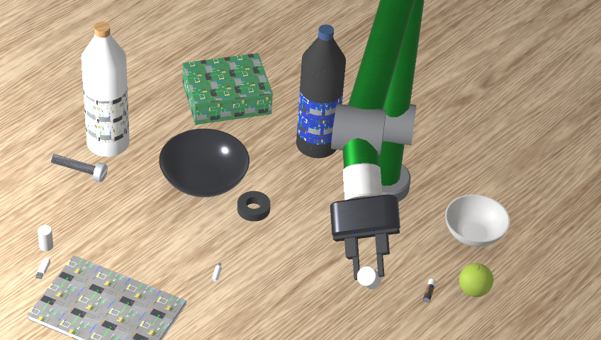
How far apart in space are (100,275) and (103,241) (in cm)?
10.1

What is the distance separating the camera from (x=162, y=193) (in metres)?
3.138

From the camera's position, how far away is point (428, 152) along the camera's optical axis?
325.8cm

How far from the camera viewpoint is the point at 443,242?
3.081 metres

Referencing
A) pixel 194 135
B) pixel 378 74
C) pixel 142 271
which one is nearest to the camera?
pixel 378 74

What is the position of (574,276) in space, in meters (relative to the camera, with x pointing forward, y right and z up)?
(3.036, 0.533, -0.208)

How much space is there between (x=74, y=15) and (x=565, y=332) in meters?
1.331

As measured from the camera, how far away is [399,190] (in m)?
3.129

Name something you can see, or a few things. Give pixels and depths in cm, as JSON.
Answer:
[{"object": "bottle", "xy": [319, 94], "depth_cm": 310.3}, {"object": "bowl", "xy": [477, 219], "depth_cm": 312.2}]

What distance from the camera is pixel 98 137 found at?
3.167 m

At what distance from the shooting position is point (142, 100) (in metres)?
3.327

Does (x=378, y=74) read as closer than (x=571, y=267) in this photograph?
Yes

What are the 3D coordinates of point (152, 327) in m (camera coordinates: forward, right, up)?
(2.878, -0.274, -0.291)

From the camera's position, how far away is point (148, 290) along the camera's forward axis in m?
2.940

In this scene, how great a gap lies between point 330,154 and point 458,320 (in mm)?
491

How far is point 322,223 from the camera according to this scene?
310.1cm

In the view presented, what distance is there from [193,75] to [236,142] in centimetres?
21.0
